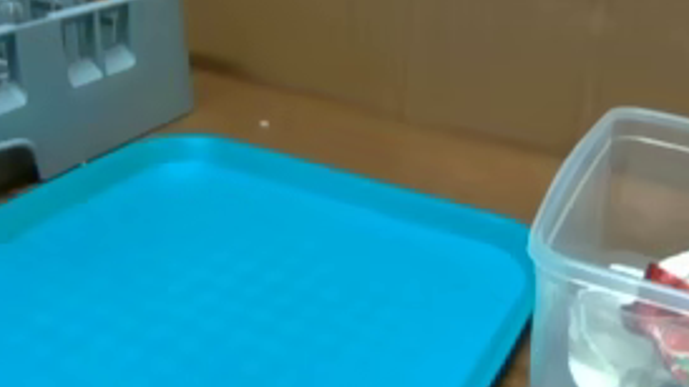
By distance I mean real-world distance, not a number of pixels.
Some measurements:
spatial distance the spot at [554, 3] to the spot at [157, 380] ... 38.9 cm
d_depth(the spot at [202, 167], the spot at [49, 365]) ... 18.8 cm
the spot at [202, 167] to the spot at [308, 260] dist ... 14.0 cm
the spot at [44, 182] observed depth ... 57.3 cm
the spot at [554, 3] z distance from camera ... 59.6 cm
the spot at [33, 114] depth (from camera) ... 55.5 cm
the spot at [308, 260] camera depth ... 48.9 cm
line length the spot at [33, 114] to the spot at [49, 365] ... 20.8 cm
